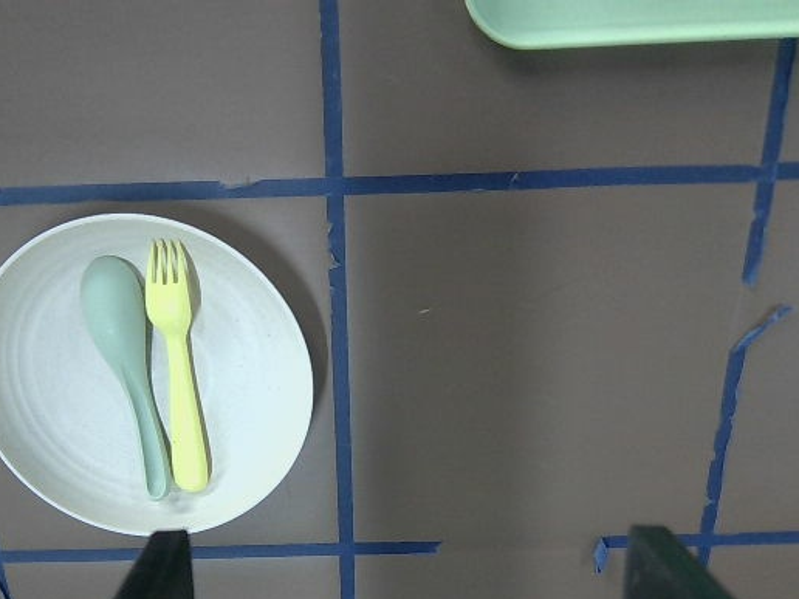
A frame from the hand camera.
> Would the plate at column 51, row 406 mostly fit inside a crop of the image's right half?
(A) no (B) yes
(A) no
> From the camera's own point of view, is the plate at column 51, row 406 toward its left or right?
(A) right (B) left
(B) left
